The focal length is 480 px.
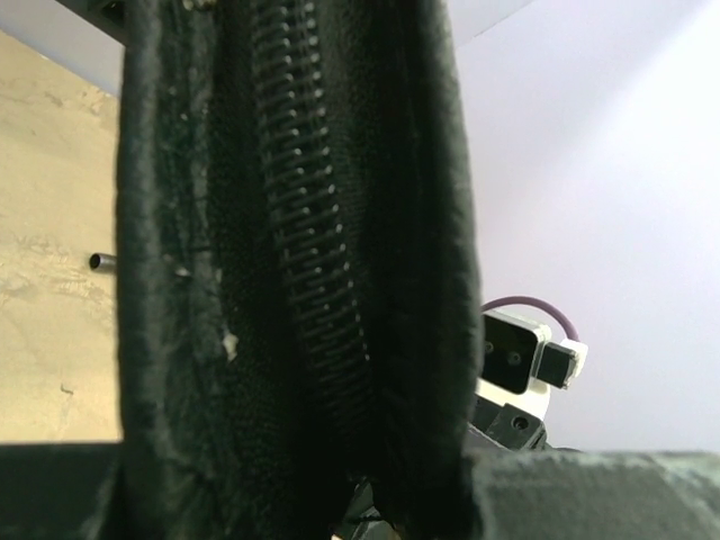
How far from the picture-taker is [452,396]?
0.199 feet

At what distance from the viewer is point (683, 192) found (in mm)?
656

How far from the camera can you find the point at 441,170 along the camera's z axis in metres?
0.060

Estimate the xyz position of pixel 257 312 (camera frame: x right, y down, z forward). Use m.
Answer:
(-0.014, 0.006, 0.066)

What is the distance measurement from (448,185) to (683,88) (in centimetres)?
81.5

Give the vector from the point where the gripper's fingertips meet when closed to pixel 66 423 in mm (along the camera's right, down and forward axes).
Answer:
(-261, 112, 291)

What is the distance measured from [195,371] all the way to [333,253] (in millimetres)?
23

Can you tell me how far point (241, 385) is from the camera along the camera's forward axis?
0.213 ft

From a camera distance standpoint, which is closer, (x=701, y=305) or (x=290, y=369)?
(x=290, y=369)

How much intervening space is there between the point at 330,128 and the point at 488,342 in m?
0.244

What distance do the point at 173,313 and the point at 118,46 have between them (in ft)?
2.445

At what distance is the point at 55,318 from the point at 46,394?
77mm

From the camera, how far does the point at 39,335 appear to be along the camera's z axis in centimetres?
45.7

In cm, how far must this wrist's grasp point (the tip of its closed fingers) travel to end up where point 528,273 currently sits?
64.0

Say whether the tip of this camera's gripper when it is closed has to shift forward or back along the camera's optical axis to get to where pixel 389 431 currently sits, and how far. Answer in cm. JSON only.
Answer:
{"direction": "back", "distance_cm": 7.9}

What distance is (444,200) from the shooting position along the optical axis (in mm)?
60

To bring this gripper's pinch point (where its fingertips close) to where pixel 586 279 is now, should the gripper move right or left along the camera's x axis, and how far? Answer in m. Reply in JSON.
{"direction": "right", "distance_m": 0.334}

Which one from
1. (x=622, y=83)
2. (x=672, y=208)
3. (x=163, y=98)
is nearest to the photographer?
(x=163, y=98)

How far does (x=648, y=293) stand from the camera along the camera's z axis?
653mm

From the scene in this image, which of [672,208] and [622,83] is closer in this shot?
[672,208]

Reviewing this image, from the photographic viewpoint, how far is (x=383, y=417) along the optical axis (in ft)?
0.231

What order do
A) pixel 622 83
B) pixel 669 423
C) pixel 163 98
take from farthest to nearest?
pixel 622 83 → pixel 669 423 → pixel 163 98

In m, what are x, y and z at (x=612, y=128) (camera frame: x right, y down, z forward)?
(0.384, -0.215, 0.716)

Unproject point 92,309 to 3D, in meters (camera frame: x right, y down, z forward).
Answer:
(-0.283, 0.042, 0.521)

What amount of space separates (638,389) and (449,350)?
27.46 inches

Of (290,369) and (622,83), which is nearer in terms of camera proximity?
(290,369)

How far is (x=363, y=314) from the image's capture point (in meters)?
0.070
